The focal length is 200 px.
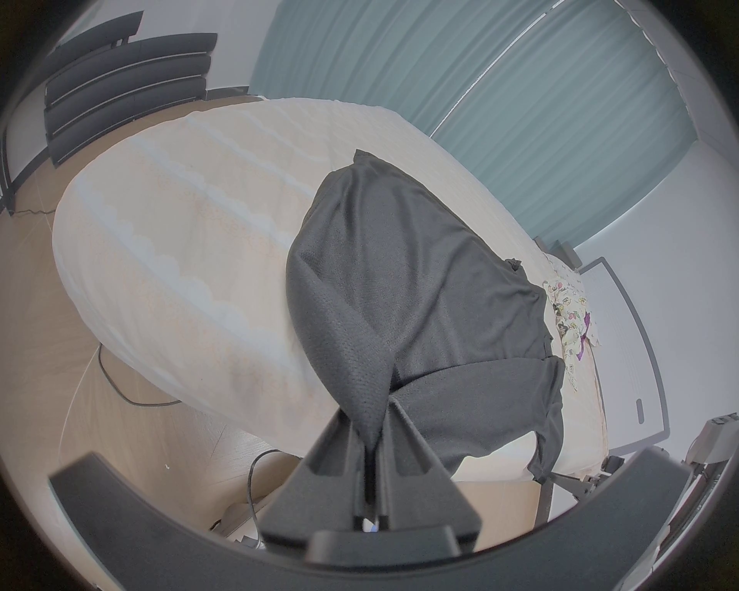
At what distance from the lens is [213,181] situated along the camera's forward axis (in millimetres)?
137

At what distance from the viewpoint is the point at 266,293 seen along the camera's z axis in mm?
124

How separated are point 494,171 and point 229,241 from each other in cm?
181.3

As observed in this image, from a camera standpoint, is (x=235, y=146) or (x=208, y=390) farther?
(x=235, y=146)

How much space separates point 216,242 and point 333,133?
0.334 meters

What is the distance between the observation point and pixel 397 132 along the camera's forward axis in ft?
1.931

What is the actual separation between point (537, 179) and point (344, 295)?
75.92 inches

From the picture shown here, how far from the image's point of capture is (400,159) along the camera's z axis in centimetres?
41.7

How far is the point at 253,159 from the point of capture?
0.577 ft

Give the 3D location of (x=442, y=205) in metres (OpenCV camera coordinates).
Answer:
(0.128, -0.156, 0.317)

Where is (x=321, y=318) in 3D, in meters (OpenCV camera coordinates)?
(-0.023, 0.012, 0.097)

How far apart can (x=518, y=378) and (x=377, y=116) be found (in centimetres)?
92.5

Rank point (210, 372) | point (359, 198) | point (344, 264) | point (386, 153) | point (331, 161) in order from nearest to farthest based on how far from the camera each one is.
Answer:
point (210, 372) → point (344, 264) → point (359, 198) → point (331, 161) → point (386, 153)

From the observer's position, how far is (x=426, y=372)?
0.150 meters

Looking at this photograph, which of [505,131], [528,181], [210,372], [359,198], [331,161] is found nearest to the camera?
[210,372]

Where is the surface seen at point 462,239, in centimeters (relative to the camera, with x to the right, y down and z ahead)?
(14.1, -8.4, 27.7)

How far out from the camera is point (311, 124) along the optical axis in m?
0.287

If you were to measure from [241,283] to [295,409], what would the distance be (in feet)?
0.287

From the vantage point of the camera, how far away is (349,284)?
14.9cm

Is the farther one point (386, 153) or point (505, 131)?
point (505, 131)

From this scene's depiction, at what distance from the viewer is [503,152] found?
111.1 cm

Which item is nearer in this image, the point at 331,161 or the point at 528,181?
the point at 331,161

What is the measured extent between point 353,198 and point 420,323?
0.143 metres
